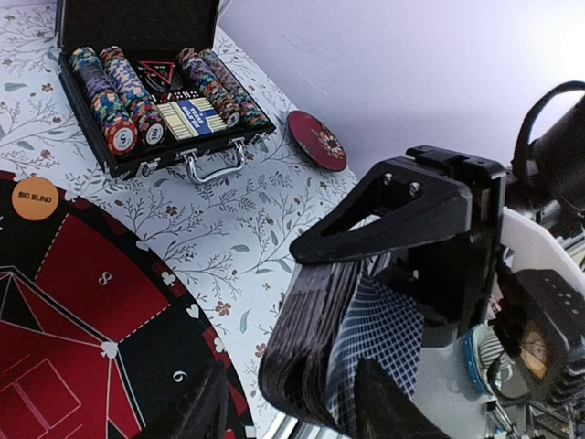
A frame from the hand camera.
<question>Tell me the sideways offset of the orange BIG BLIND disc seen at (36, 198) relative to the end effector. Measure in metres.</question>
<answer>0.239 m left</answer>
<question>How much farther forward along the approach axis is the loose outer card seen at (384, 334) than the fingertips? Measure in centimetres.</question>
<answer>About 2.2 cm</answer>
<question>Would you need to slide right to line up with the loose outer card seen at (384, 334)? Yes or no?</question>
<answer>Yes</answer>
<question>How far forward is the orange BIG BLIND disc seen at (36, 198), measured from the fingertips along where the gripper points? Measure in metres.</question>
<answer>About 0.147 m</answer>
